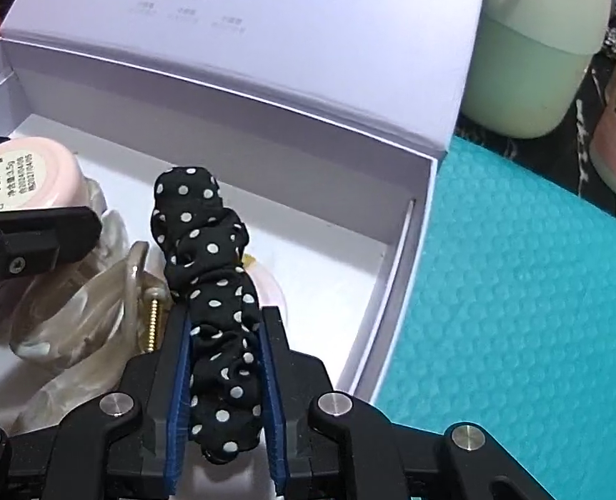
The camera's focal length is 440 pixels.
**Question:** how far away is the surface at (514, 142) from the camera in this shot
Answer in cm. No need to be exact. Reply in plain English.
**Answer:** The range from the camera to the surface at (514, 142) is 25 cm.

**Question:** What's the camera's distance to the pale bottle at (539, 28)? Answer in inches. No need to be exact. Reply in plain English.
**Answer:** The pale bottle at (539, 28) has a depth from the camera of 7 in.

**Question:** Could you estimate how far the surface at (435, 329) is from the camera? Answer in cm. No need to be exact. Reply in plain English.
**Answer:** The surface at (435, 329) is at a depth of 17 cm.

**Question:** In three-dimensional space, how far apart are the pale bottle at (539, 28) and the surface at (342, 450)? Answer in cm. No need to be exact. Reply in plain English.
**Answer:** The Euclidean distance from the pale bottle at (539, 28) to the surface at (342, 450) measures 20 cm.

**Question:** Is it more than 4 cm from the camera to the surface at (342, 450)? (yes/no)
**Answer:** Yes.

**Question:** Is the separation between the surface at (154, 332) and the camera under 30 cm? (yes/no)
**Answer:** Yes.

